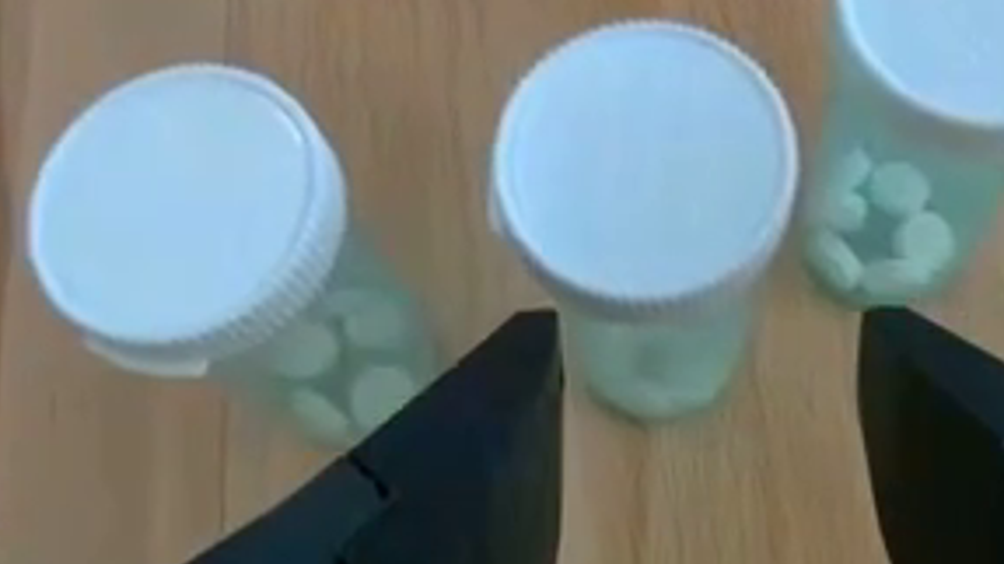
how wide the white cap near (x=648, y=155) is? 2.5 centimeters.
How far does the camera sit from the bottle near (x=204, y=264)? 9.5 centimeters.
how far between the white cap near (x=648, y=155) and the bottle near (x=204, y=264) 3.8 centimeters.
